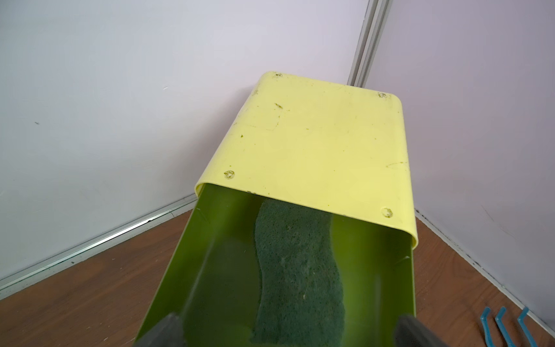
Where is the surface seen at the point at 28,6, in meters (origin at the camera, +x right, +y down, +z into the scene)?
(-0.222, -0.139, 0.220)

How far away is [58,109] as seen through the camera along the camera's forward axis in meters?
0.271

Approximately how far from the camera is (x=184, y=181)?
0.436m

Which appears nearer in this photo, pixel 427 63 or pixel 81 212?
pixel 81 212

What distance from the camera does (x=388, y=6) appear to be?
454 mm

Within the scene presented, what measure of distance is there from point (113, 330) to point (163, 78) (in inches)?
13.28

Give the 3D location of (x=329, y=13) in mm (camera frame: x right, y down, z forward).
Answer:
(90, -256, 397)

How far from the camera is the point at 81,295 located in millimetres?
333

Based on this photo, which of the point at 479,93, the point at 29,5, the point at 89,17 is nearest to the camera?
the point at 29,5

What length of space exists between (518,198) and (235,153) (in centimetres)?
46.6

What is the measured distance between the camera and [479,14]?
33.5 centimetres

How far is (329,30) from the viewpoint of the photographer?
0.419m

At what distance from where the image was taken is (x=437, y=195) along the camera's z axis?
0.466m

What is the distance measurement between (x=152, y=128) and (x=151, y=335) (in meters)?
0.324

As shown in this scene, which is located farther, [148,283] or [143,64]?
[148,283]

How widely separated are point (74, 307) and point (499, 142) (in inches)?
27.87

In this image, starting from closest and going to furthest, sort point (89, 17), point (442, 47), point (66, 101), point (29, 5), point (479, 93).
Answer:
1. point (29, 5)
2. point (89, 17)
3. point (66, 101)
4. point (479, 93)
5. point (442, 47)

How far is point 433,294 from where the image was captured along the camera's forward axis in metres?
0.340

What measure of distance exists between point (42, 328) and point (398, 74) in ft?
2.412

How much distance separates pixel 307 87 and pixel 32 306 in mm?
497

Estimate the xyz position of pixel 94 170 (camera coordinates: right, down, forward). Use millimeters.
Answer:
(-266, -2, 330)

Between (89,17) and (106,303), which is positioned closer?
(89,17)

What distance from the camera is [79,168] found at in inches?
12.53
